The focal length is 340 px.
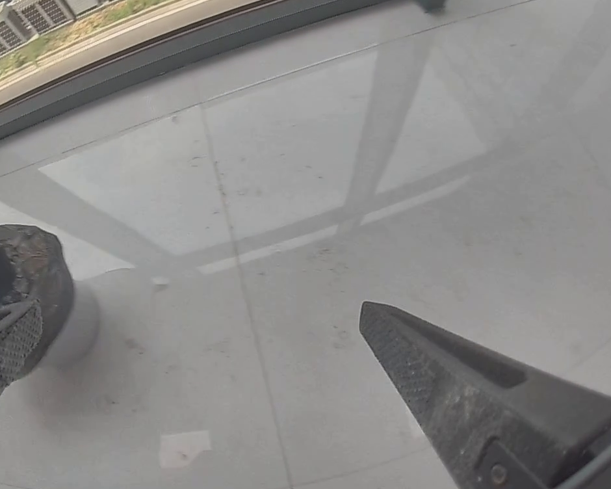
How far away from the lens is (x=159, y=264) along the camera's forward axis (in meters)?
0.630

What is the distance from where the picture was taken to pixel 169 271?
629mm

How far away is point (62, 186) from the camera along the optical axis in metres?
0.667

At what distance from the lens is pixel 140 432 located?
55.9cm

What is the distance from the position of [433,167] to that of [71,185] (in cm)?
80.8

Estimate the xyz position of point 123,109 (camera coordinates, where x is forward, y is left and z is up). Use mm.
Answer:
(716, 452, 329)

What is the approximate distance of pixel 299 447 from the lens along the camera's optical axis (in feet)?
1.847

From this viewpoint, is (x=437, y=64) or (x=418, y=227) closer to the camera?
(x=418, y=227)

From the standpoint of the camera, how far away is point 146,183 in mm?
670

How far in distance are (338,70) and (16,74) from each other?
872 mm

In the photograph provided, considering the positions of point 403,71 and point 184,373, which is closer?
point 184,373

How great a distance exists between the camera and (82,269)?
0.624m

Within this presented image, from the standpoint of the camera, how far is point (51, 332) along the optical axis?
414 mm

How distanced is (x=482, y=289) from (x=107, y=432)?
2.366 ft

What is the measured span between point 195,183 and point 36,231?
1.095ft

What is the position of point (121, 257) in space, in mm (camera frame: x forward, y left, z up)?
(633, 369, -43)

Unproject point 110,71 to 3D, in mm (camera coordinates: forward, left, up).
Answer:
(686, 491, 434)

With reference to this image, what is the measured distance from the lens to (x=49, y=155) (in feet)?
2.262

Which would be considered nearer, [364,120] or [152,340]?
[152,340]

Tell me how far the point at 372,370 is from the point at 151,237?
0.477 metres

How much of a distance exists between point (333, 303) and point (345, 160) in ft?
0.902
